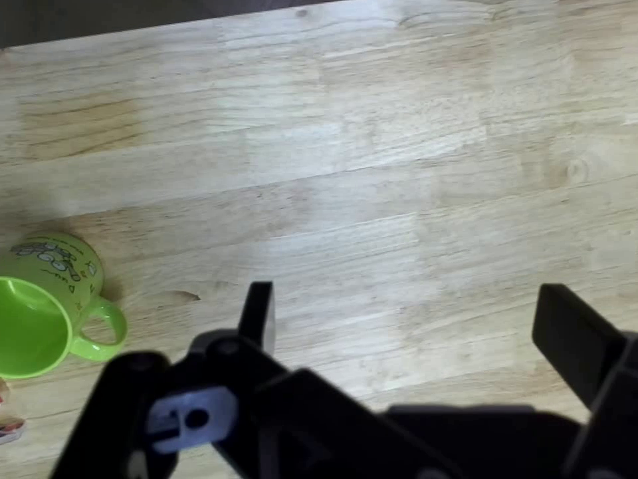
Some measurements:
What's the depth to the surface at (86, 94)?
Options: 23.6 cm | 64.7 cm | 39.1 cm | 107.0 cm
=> 39.1 cm
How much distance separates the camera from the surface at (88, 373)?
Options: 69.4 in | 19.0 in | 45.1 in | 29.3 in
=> 19.0 in
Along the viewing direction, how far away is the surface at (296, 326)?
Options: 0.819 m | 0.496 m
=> 0.496 m
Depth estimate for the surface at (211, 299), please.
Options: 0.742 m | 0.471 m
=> 0.471 m
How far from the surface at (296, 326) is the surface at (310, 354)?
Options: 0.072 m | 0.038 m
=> 0.038 m
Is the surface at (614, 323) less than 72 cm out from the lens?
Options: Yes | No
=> Yes
